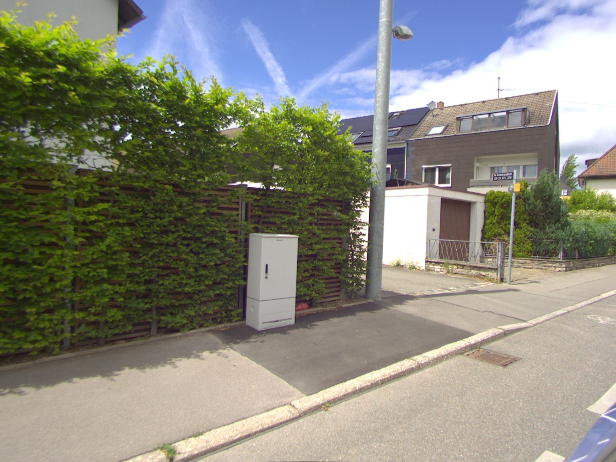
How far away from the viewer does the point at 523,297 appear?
8194 mm

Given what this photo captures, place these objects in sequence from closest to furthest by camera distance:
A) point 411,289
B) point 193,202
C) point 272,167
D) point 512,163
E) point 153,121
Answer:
1. point 153,121
2. point 193,202
3. point 272,167
4. point 411,289
5. point 512,163

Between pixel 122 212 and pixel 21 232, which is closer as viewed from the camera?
pixel 21 232

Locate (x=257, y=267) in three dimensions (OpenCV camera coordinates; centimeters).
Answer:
(-67, 46, 505)

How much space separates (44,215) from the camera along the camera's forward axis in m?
3.59

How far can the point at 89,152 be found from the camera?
399 cm

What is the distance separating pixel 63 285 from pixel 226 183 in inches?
89.4

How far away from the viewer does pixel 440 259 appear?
11.9 metres

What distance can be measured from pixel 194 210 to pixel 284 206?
1.39 metres

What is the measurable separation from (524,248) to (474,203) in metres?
2.34

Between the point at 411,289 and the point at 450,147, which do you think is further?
the point at 450,147

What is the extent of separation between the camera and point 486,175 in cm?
2374

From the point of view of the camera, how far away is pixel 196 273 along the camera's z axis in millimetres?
4765

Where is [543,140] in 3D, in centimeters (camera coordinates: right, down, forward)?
(1291, -480, 2095)

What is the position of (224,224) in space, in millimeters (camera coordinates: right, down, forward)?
(-1082, -82, 4926)

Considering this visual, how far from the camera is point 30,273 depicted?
3590 mm

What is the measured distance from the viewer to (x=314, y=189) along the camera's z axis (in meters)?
6.47

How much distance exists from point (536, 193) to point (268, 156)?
40.2 ft

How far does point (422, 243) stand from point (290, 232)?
7664 mm

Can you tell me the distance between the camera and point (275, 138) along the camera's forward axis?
551 centimetres

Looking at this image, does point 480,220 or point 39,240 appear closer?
point 39,240

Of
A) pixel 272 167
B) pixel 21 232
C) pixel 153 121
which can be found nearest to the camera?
pixel 21 232

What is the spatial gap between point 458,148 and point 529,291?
16.5 m
